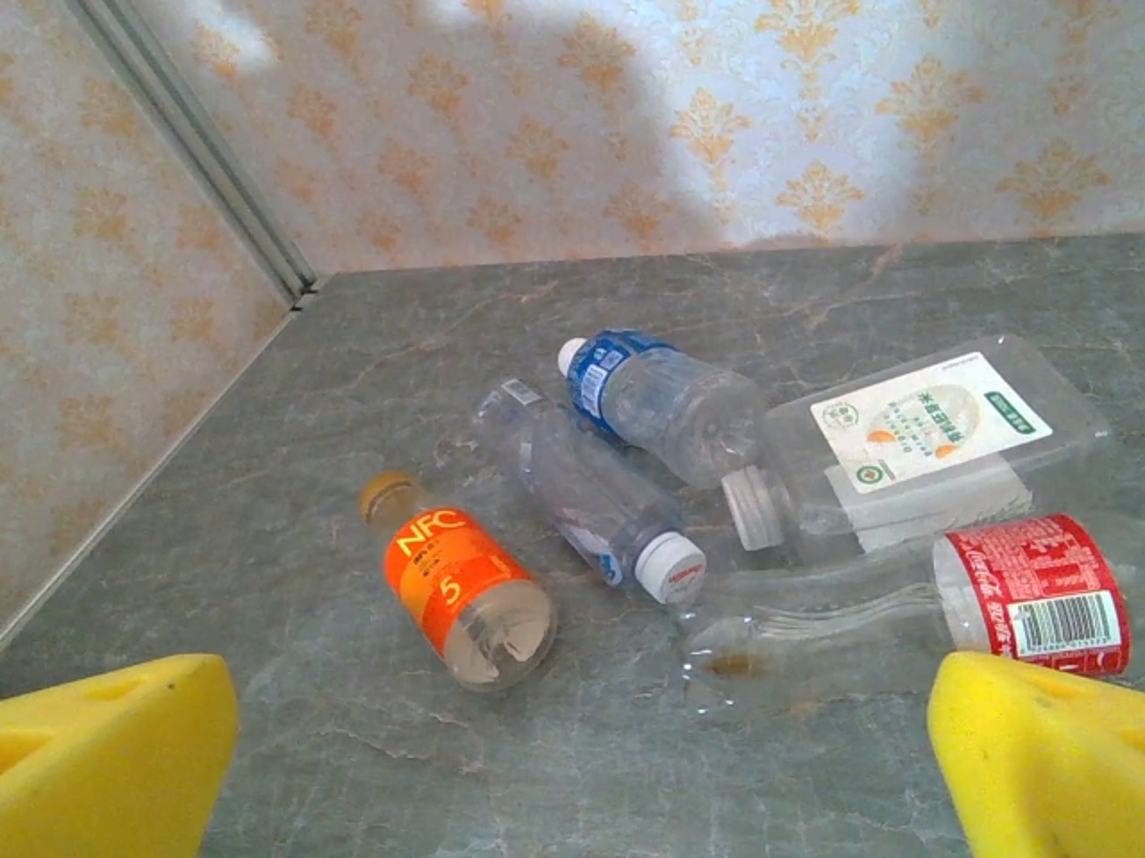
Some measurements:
Going by the picture, should the red-label bottle at [1029, 599] be shifted right or left to make it more off-centre?
Right
In the image, which direction should the red-label bottle at [1029, 599] be nudged to increase its distance from the blue-label bottle at [653, 383], right or left?
Right
Suppose a gust pushed the flat bottle at [913, 438] rightward in the camera's view. Would that bring it nearer to the blue-label bottle at [653, 383] side to side?
No
If a bug swapped left and right in a detector, which object would it wrongly call the right one, the flat bottle at [913, 438] or the orange bottle at [449, 580]?
The orange bottle
If the photo is trimmed a little at a time from the top, which of the orange bottle at [449, 580] or the blue-label bottle at [653, 383] gets cut off first?
The blue-label bottle
